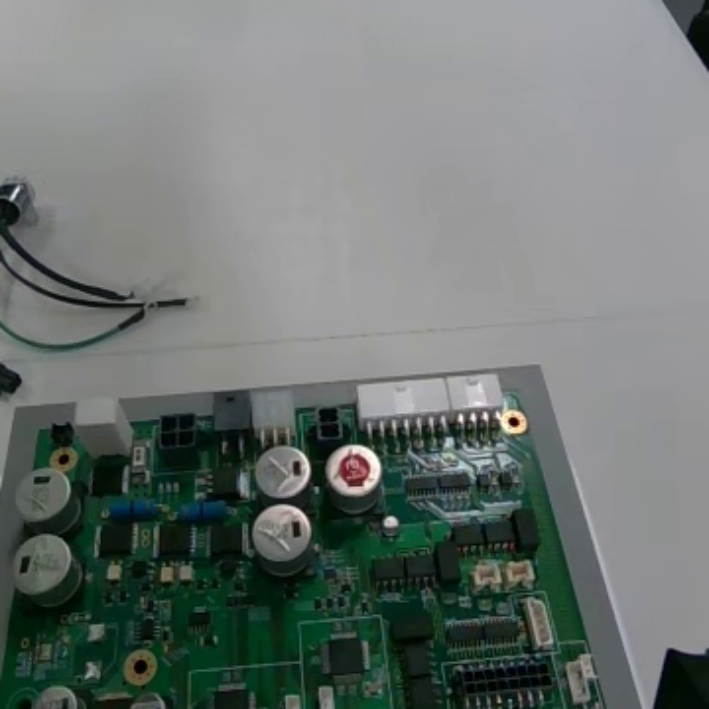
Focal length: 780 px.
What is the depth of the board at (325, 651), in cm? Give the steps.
Physical size ≈ 17.1 cm
Edges: (1, 683), (583, 627)
Size in the image = √((583 - 1)² + (683 - 627)²) = 585 px
Depth = focal length × physical size / size in the image = 780 × 17.1 / 585 = 22.8 cm
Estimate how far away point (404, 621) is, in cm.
22.7
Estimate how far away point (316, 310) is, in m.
0.485
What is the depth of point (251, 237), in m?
0.528
